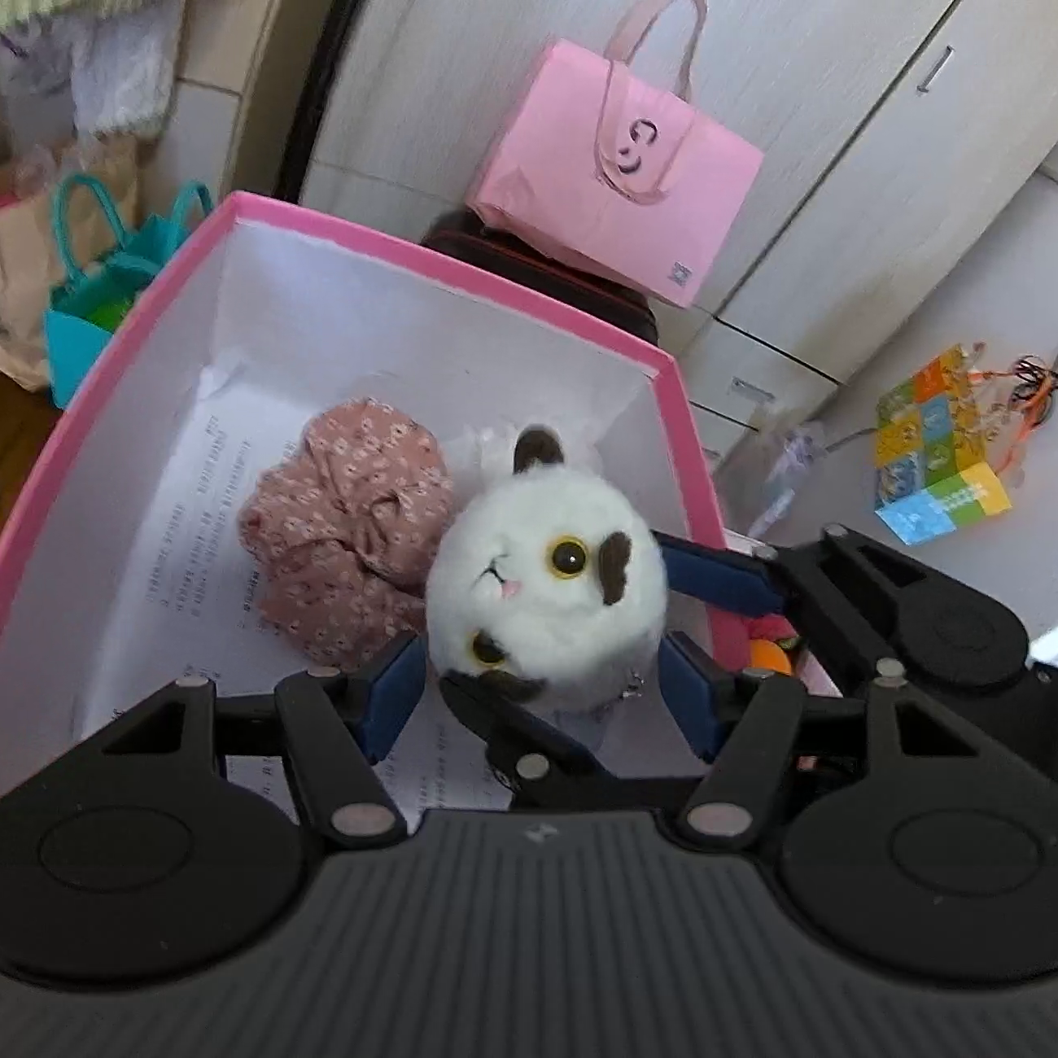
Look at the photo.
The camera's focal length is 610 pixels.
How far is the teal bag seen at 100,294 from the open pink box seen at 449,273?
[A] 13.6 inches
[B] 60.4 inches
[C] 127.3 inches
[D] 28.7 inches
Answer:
[D]
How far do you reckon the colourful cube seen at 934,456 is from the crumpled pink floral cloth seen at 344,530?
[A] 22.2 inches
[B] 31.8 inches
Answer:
[B]
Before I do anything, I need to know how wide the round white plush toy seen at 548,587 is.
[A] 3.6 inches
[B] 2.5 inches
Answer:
[B]
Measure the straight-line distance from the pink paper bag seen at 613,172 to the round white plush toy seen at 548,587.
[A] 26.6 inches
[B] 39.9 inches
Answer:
[A]
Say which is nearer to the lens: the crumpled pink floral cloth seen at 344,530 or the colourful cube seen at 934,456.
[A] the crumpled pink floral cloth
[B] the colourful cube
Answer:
[A]
